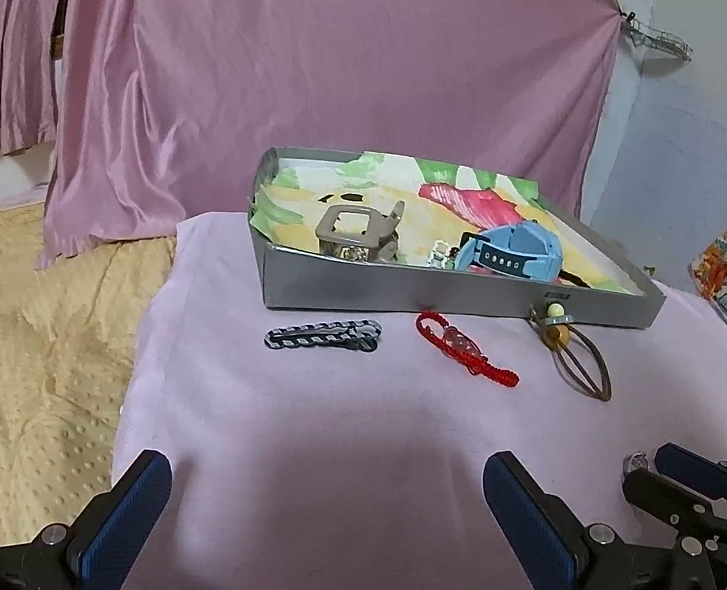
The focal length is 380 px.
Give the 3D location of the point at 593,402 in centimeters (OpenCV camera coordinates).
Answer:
(13.8, 5.8, 18.7)

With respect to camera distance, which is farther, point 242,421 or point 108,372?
point 108,372

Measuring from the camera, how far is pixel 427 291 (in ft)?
0.673

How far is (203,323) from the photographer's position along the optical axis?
0.177 meters

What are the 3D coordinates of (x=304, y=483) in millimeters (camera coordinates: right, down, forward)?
(-20, 66, 121)

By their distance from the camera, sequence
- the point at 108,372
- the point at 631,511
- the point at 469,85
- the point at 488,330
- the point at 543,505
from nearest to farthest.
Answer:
1. the point at 543,505
2. the point at 631,511
3. the point at 488,330
4. the point at 108,372
5. the point at 469,85

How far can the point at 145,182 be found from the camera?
64.0cm

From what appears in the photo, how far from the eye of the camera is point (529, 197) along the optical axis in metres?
0.448

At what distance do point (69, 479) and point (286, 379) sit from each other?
31.9cm

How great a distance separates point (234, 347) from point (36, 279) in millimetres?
761

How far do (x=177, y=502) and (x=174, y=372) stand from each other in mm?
62

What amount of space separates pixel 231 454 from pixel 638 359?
293mm

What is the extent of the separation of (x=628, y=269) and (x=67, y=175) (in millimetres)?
1088

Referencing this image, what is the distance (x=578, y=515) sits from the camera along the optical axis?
126 mm

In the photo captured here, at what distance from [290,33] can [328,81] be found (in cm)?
16.1

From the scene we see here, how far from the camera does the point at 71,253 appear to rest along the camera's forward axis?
59.9cm

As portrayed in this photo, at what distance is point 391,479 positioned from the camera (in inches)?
5.07

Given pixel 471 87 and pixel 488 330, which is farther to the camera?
pixel 471 87

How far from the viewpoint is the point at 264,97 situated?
2.617 ft

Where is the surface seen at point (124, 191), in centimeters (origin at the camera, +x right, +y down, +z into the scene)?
(-47.9, -23.0, 64.3)

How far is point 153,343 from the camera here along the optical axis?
0.157m

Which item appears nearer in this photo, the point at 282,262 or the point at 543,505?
the point at 543,505

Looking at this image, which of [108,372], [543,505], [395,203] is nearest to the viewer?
[543,505]
